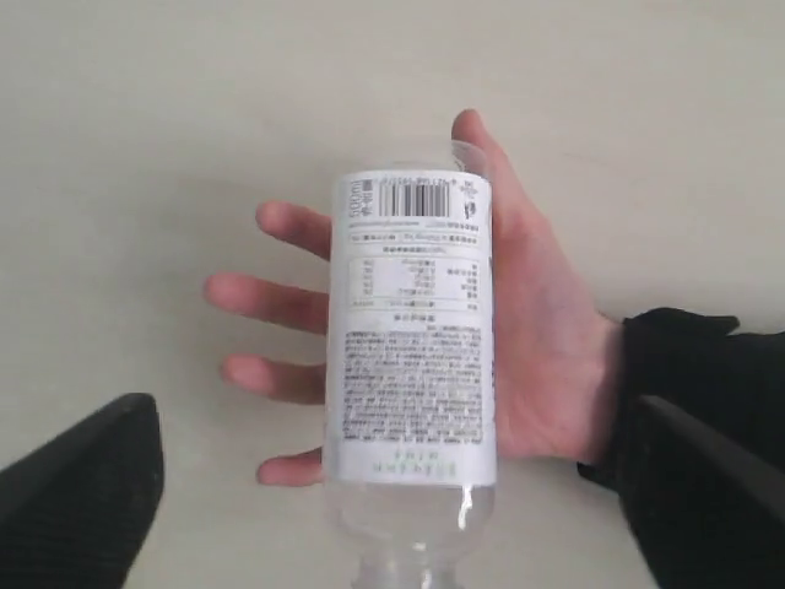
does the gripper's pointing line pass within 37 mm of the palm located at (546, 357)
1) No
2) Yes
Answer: 1
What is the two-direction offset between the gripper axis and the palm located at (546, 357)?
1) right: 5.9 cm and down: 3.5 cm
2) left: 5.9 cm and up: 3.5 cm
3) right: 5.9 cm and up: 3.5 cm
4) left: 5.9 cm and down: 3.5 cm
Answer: 1
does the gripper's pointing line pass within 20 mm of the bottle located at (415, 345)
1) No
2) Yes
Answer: 2
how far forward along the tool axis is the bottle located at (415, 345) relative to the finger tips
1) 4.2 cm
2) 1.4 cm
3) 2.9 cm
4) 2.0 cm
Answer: 1
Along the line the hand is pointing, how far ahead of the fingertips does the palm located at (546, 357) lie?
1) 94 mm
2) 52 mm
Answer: 1
